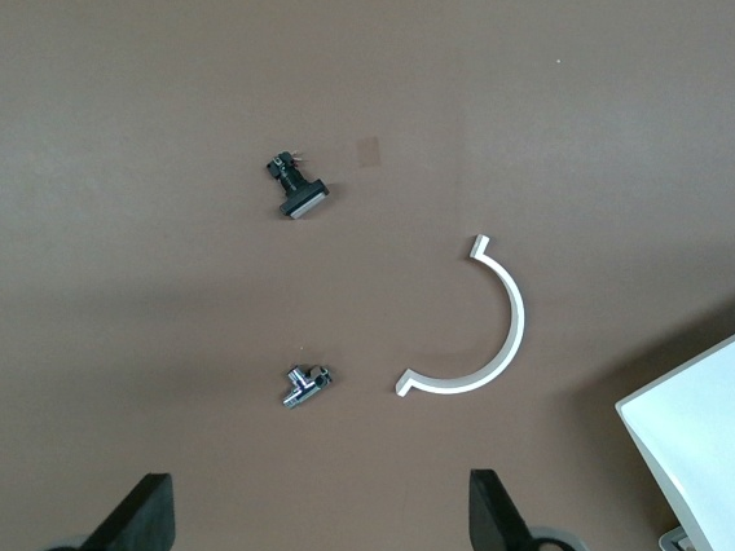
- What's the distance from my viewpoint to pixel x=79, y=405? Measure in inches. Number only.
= 22.1
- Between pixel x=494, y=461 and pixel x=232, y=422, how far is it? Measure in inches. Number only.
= 12.1
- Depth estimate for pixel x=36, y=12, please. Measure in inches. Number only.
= 20.2
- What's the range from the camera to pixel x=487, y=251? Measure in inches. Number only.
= 21.6
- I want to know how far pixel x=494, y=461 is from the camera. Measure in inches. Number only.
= 22.7
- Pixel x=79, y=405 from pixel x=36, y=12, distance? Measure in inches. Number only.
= 16.7
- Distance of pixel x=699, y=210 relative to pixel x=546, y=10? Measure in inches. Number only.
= 10.5
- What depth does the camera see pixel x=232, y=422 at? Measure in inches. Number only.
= 22.3
